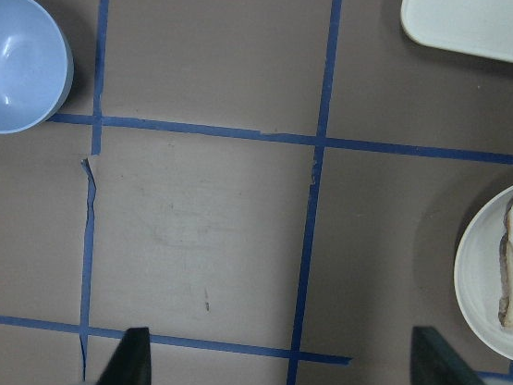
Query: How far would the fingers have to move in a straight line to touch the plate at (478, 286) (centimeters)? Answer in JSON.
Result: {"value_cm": 38.1}
